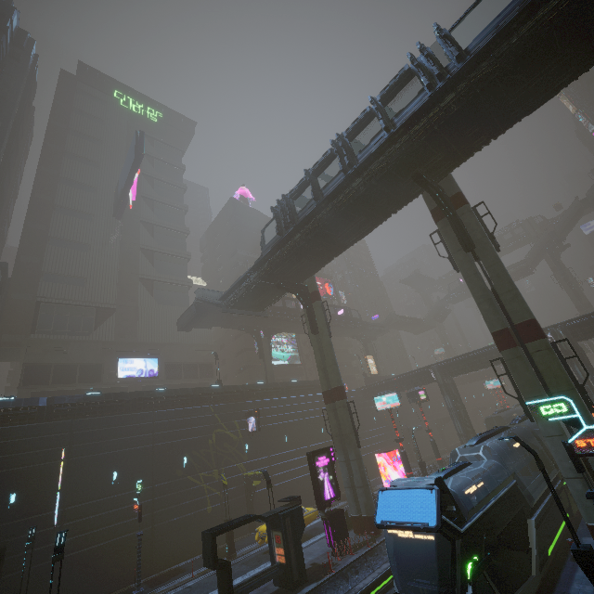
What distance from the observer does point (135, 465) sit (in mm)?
25078

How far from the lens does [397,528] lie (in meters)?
10.2

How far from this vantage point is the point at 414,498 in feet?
34.4

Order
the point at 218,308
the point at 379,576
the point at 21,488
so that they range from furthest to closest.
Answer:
the point at 218,308 → the point at 21,488 → the point at 379,576

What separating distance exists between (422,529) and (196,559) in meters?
23.4

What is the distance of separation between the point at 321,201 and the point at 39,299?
40366mm

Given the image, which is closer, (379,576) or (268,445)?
(379,576)

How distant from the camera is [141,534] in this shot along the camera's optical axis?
774 inches

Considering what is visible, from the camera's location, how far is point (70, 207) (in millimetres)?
46562

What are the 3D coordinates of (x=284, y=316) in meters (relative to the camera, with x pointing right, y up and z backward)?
(-1.90, -3.03, -45.03)

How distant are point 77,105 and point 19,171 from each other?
1791cm

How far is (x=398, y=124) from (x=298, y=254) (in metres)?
11.1

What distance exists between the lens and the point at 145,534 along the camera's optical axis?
76.7ft

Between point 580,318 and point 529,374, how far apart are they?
22.5 meters

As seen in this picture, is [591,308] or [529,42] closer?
[529,42]

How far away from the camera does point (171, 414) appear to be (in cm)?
2841

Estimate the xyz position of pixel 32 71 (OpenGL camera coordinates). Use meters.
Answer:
(-50.05, 42.68, -56.09)

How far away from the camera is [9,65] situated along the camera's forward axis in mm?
50938

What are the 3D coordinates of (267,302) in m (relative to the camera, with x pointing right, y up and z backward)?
(-3.03, -0.53, -30.83)

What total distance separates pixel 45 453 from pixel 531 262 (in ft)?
262

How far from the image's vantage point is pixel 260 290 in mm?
28266

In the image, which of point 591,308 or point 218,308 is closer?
point 218,308

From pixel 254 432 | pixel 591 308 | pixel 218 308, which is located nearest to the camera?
pixel 254 432
